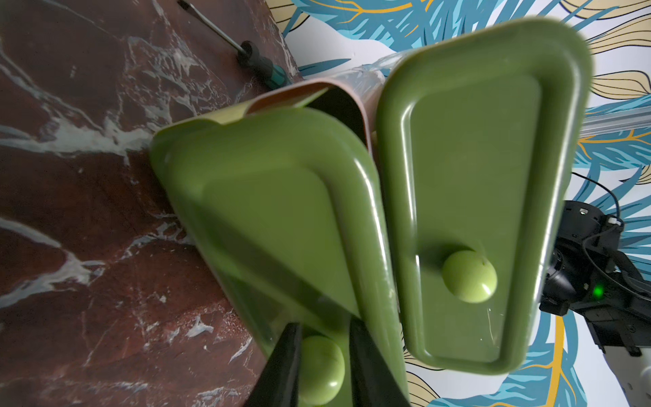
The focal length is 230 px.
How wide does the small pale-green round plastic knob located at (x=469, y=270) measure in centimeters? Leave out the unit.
2.4
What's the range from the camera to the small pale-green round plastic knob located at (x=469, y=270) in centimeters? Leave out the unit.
10.0
